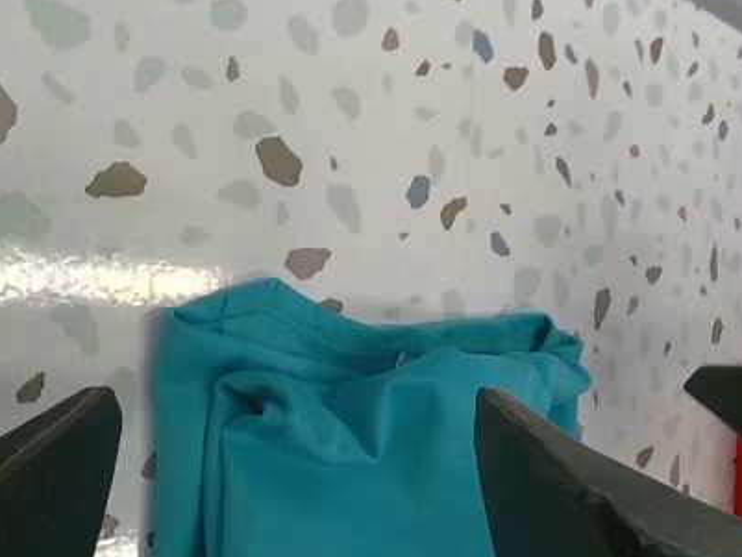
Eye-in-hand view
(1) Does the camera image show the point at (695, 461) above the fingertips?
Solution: no
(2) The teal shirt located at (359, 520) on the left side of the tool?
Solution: no
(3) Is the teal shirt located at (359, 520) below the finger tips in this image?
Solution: yes
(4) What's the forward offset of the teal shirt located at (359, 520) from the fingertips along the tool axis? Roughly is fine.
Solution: 2 centimeters
